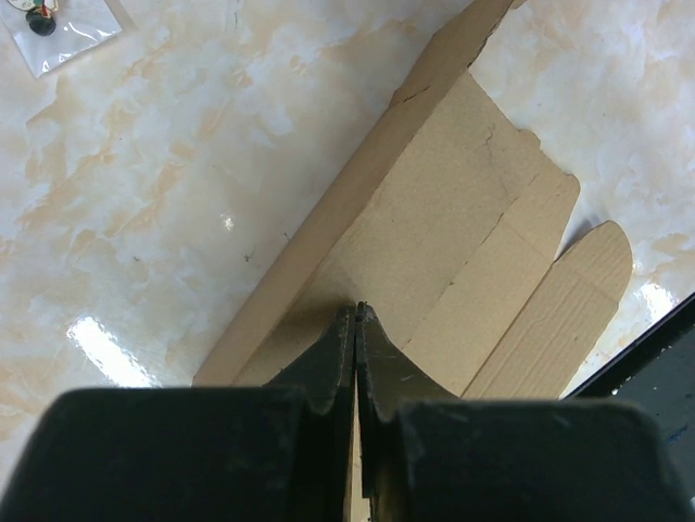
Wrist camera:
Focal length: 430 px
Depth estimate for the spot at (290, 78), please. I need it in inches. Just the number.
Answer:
8.5
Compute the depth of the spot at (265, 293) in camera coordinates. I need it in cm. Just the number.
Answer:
19.1
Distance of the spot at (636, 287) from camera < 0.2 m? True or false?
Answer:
False.
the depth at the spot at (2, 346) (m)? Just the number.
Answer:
0.203
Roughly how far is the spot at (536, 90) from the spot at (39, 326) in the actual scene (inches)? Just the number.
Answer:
11.6
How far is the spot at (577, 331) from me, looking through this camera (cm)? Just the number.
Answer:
26.9
